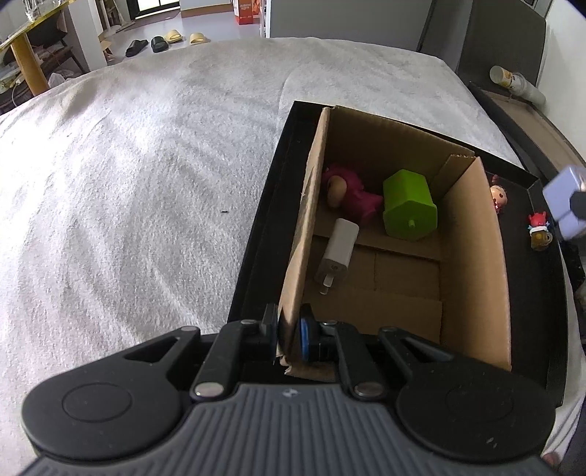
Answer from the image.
(1) Looking at the picture, what's the actual width of the white charger near (334, 263)?
Solution: Approx. 1.8 cm
(2) How long is the white charger near (334, 263) physically?
Solution: Approx. 5.8 cm
